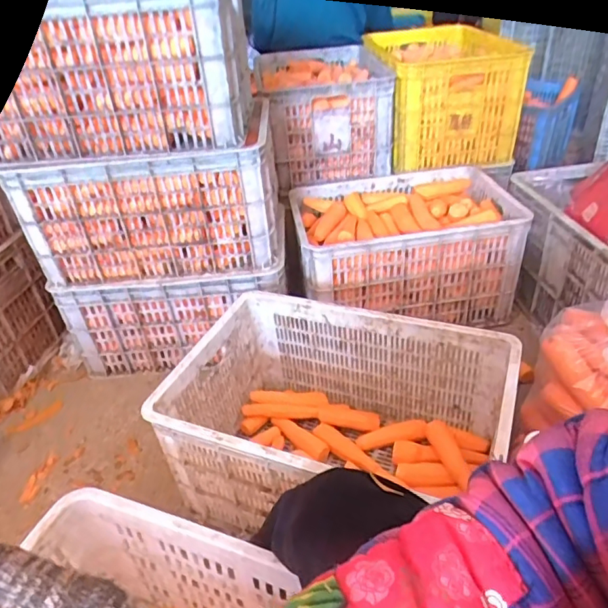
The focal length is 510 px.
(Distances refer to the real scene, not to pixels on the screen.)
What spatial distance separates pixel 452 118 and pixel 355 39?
0.566m

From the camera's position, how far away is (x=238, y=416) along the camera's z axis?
105.2 cm

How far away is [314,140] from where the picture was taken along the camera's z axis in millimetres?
1330

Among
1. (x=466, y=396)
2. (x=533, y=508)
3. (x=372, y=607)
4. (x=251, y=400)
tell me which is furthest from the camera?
(x=251, y=400)

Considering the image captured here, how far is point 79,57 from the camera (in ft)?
2.728

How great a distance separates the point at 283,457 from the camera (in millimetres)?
690

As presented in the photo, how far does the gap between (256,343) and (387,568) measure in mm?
854

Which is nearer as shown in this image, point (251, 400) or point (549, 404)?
point (549, 404)

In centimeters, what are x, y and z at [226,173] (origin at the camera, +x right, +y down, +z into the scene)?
(-14.5, -24.3, 94.9)

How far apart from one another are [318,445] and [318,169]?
0.745 metres

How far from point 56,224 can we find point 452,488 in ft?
2.949

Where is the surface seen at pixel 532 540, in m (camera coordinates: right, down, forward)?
(0.106, 0.110, 0.236)

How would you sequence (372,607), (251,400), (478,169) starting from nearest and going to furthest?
(372,607) < (251,400) < (478,169)

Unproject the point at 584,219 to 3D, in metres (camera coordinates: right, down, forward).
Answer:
(0.611, -0.184, 1.108)

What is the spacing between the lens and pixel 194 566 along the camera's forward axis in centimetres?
65.7

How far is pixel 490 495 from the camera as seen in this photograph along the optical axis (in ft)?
0.851

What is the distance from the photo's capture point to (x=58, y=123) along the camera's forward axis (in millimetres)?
896

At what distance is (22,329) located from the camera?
1258 mm

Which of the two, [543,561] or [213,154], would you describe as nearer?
[543,561]

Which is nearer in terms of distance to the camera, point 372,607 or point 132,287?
point 372,607

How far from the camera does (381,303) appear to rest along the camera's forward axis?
122.8 cm

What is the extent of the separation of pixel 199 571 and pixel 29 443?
648 mm

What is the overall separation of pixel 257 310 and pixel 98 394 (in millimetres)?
473
